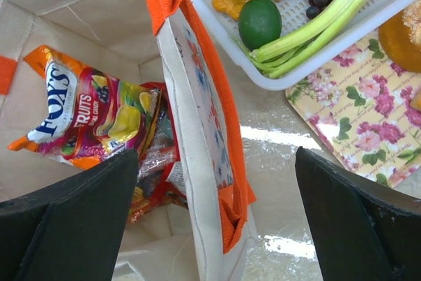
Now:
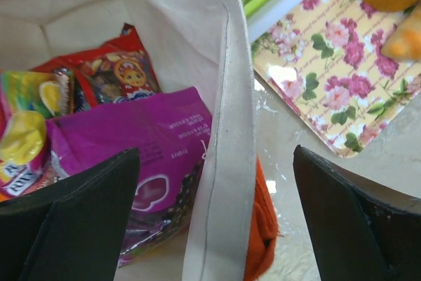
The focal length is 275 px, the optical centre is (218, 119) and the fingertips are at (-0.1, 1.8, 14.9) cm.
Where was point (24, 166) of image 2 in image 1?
[122, 143]
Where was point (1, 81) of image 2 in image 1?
[119, 84]
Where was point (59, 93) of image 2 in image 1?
[151, 100]
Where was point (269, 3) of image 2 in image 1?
[309, 59]
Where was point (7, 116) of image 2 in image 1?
[118, 106]
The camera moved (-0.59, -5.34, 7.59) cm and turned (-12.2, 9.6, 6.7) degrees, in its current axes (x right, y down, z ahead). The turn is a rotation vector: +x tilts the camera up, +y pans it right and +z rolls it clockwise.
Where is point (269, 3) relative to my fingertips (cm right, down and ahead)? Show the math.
Same point in image 1: (309, 59)
Lens distortion: small
Without the rotation = (309, 59) rotated by (12.2, -9.6, -6.7) degrees = (254, -11)
Shift in x = 254 − 269 = -15 px
Pixels from centre = 254 − 218 = 36 px
Depth = (focal length × move right − pixels from centre × move ahead) ÷ shift = (275 × (-0.59) − 36 × 7.59) ÷ (-15) = (-162.25 − 273.24) ÷ (-15) = -435.49 ÷ (-15) = 29.0 cm
Right of the camera = (x − centre x) × depth ÷ focal length = (269 − 218) × 29.0 ÷ 275 = 5.4 cm
Down from the camera = (y − centre y) × depth ÷ focal length = (3 − 119) × 29.0 ÷ 275 = -12.2 cm
Offset = (right, down, depth) − fingertips = (5.4, -12.2, 29.0) − (-0.1, 1.8, 14.9) = (5.5, -14.0, 14.1) cm
Between the fingers? no
